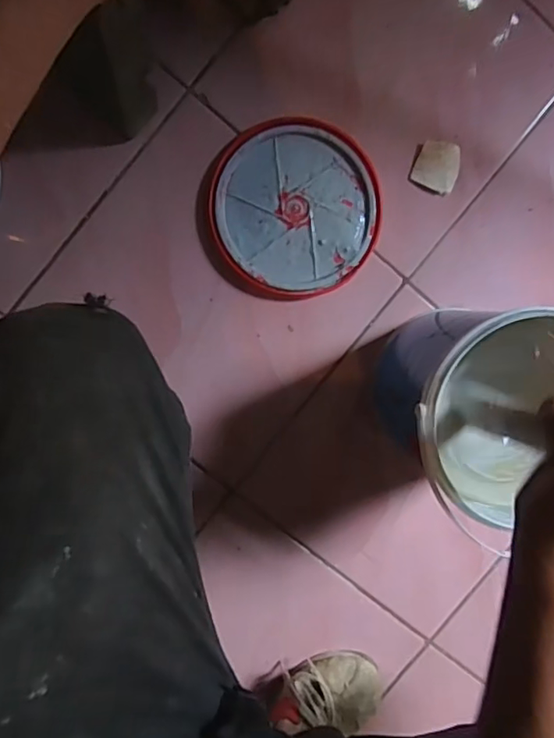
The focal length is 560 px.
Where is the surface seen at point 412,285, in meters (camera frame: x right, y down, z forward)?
(0.148, -0.092, 0.608)

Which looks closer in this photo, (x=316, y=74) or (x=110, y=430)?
(x=110, y=430)

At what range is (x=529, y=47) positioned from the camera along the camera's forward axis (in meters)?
0.588

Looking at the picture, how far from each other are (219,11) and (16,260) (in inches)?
12.42

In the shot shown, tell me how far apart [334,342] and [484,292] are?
17.7cm

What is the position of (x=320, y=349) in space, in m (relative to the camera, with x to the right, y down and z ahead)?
(0.047, -0.021, 0.605)

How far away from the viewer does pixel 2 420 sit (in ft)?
1.026

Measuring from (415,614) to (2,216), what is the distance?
0.630 m

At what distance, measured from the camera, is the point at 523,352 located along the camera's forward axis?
504 millimetres

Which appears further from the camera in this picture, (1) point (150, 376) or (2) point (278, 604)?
(2) point (278, 604)

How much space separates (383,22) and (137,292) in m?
0.372

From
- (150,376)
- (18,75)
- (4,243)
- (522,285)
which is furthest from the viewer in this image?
(522,285)

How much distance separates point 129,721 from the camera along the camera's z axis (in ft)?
1.093

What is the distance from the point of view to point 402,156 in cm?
58.7

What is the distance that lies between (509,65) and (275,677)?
72.3 centimetres

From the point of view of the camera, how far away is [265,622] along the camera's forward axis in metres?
0.641

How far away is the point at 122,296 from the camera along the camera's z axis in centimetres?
58.1

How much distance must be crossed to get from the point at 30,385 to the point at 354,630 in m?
0.506

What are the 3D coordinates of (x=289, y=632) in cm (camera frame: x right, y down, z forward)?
(1.4, 30.5, 64.4)

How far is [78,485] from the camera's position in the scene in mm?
313

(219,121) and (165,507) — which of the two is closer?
(165,507)

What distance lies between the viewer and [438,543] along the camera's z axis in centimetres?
63.5

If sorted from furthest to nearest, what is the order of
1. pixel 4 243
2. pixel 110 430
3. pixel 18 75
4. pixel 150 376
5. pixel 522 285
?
pixel 522 285
pixel 4 243
pixel 150 376
pixel 110 430
pixel 18 75
